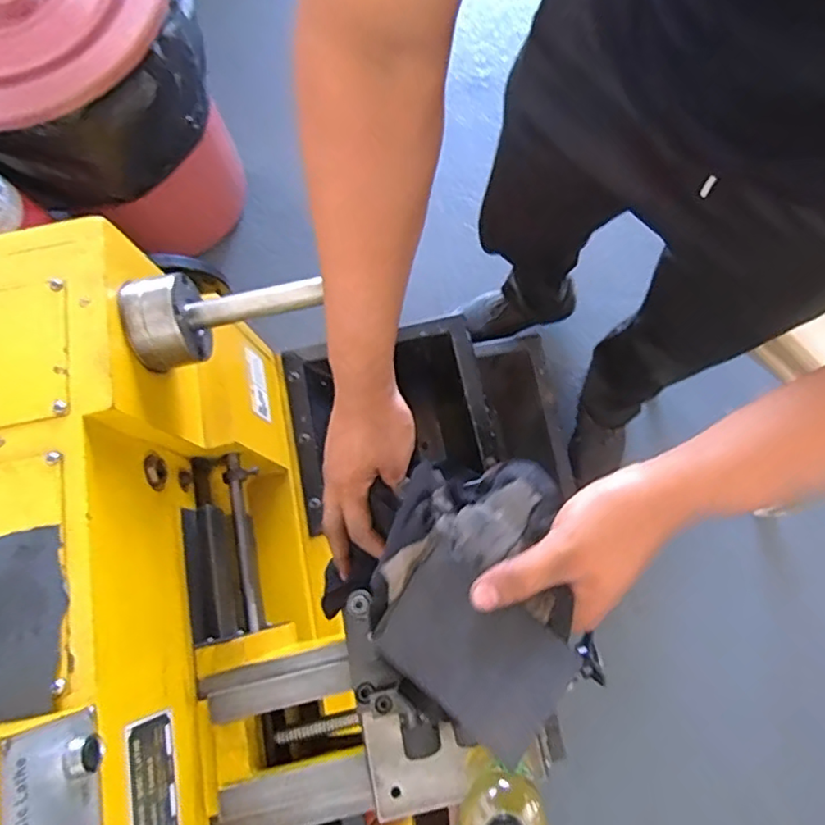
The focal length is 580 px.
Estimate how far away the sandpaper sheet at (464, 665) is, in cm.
33.2
